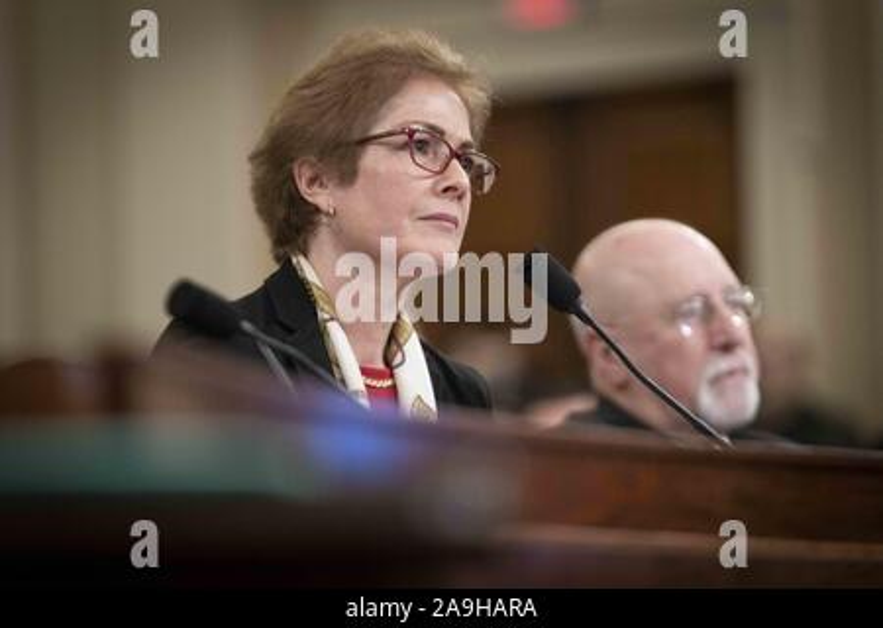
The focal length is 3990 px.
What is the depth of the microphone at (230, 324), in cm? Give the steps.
Opposite edges: (166, 292), (350, 394)
True span across the line of sight ~ 17.7 cm
Span in the image = sqrt((350 - 166)**2 + (394 - 292)**2) = 210 px
Distance = focal length * true span / span in the image = 3990 * 17.7 / 210 = 336.3 cm
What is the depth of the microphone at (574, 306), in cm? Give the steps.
Opposite edges: (527, 252), (721, 445)
True span across the line of sight ~ 24.7 cm
Span in the image = sqrt((721 - 527)**2 + (445 - 252)**2) = 274 px
Distance = focal length * true span / span in the image = 3990 * 24.7 / 274 = 359.7 cm
